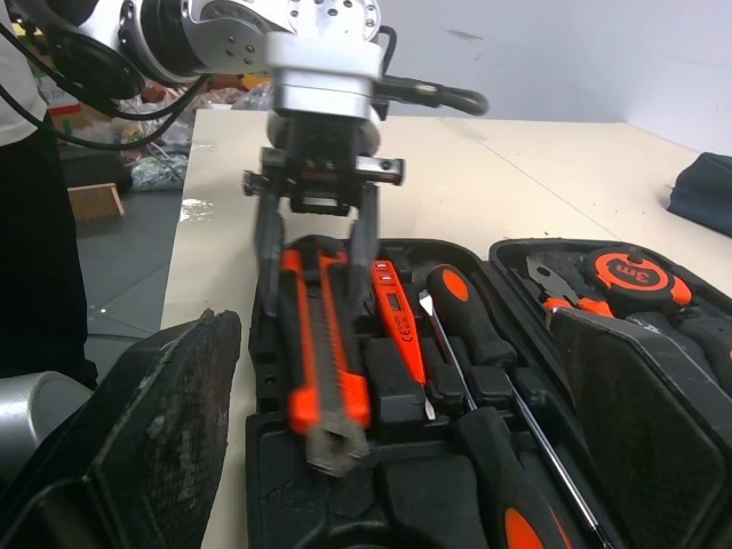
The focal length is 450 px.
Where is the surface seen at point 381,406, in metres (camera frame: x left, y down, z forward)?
(-0.007, 0.058, 0.198)

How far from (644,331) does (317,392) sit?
0.130 metres

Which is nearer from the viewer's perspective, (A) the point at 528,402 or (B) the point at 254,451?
(B) the point at 254,451

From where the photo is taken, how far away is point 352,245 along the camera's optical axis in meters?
0.236

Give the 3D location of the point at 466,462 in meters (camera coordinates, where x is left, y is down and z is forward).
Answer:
(-0.039, 0.073, 0.175)

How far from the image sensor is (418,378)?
8.44 inches

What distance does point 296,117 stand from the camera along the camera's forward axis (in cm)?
19.1

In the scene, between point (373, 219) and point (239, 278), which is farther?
point (239, 278)

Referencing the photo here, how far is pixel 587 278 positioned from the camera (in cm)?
30.2

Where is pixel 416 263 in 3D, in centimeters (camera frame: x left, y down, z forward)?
(-3.6, -0.8, 31.3)

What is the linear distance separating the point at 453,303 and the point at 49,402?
29.7 cm

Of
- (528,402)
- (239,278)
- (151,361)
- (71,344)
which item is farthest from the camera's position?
(71,344)

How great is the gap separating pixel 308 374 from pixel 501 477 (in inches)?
3.35

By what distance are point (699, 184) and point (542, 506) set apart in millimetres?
473

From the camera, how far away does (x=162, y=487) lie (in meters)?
0.061

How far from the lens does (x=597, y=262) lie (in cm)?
31.0

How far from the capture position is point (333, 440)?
0.168 m

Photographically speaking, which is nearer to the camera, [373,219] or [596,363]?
[596,363]

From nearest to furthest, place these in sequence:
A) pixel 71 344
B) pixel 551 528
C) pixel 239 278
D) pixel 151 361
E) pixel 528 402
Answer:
pixel 151 361, pixel 551 528, pixel 528 402, pixel 239 278, pixel 71 344

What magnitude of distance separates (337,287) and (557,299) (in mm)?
141

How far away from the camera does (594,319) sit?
3.33 inches

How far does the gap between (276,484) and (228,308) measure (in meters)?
0.136

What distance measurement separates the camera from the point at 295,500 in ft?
0.517
